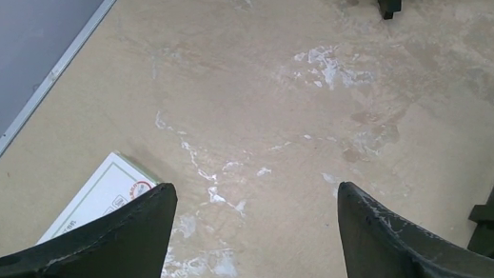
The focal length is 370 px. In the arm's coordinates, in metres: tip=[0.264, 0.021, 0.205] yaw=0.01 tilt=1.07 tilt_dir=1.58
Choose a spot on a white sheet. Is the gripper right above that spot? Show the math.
White sheet: pixel (101, 200)
Spot straight below the gripper: (264, 206)
Error right in the image ~ -0.132 m
Error up in the image ~ 0.004 m
Image right, in the arm's axes = (cos(yaw), sin(yaw)) = (cos(0.01), sin(0.01)) = (1.000, 0.010)
Image up, in the arm's axes = (-sin(yaw), cos(yaw)) = (-0.010, 1.000)
Move = error right * image right + error up * image up = -0.132 * (1.000, 0.010) + 0.004 * (-0.010, 1.000) = (-0.132, 0.003) m
Target = tip + move = (0.264, 0.021) + (-0.132, 0.003) = (0.132, 0.024) m
Distance to move = sqrt((-0.132)**2 + 0.003**2) = 0.132 m
Lined up (within 0.02 m)? 0.132 >= 0.02, so no
